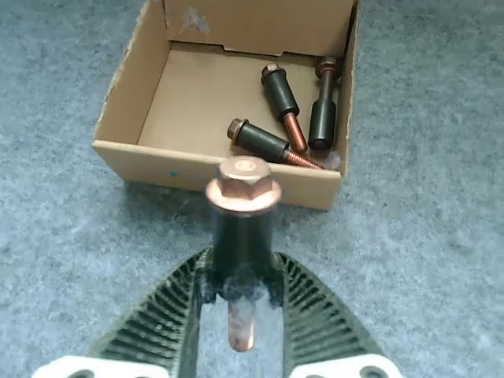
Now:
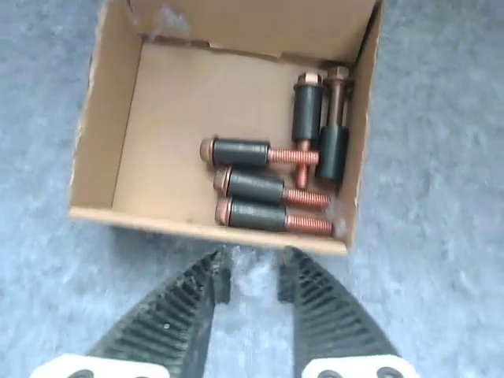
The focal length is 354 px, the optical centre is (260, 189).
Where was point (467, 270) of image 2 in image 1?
[462, 228]
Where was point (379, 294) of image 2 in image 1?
[378, 254]
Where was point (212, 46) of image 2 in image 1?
[226, 49]
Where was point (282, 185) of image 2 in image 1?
[282, 145]
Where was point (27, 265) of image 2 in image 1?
[39, 224]
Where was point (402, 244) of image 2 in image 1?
[397, 204]
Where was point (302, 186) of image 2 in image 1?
[301, 150]
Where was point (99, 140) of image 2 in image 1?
[126, 103]
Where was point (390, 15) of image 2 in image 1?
[370, 32]
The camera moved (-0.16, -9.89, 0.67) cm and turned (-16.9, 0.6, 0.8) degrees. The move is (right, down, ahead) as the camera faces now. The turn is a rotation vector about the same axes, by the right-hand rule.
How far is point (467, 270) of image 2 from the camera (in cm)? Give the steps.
Same point in image 1: (462, 228)
Lens distortion: small
With the camera's turn undone = (462, 228) rotated by (16.9, -0.6, -0.8) degrees = (459, 120)
Disparity in y = 120 - 270 = -150 px
Pixels from centre = 120 - 189 = -69 px
Depth = (focal length * move down - pixels from centre * move ahead) / disparity = (354 * (-9.89) - (-69) * 0.67) / (-150) = (-3501.06 - (-46.23)) / (-150) = -3454.83 / (-150) = 23.0 cm
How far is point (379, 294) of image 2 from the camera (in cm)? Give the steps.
Same point in image 1: (378, 254)
Lens distortion: small
With the camera's turn undone = (378, 254) rotated by (16.9, -0.6, -0.8) degrees = (373, 147)
Disparity in y = 147 - 294 = -147 px
Pixels from centre = 147 - 189 = -42 px
Depth = (focal length * move down - pixels from centre * move ahead) / disparity = (354 * (-9.89) - (-42) * 0.67) / (-147) = (-3501.06 - (-28.14)) / (-147) = -3472.92 / (-147) = 23.6 cm
